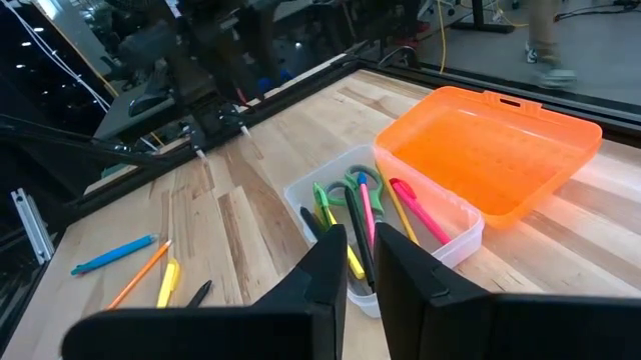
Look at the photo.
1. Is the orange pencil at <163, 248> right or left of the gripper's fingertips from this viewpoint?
Left.
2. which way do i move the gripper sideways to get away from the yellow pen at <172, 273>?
Right.
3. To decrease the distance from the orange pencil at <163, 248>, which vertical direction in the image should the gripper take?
Down.
